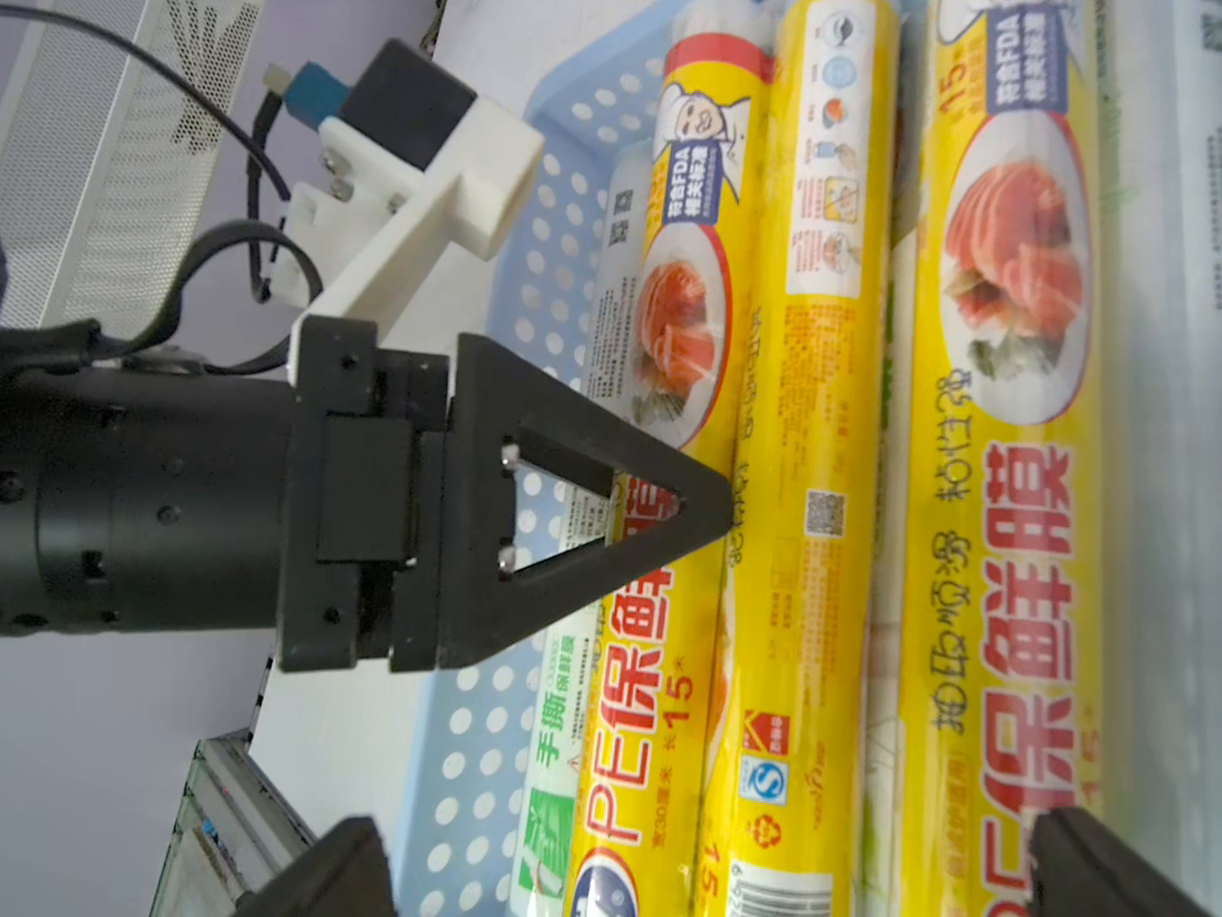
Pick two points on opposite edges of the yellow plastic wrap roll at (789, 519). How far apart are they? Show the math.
True span ≈ 3.6 cm
Edge pixels: (738, 515), (873, 527)
Span in the image = √((873 - 738)² + (527 - 515)²) = 136 px
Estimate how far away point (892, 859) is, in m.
0.157
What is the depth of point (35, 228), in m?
0.455
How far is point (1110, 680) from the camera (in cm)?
13.9
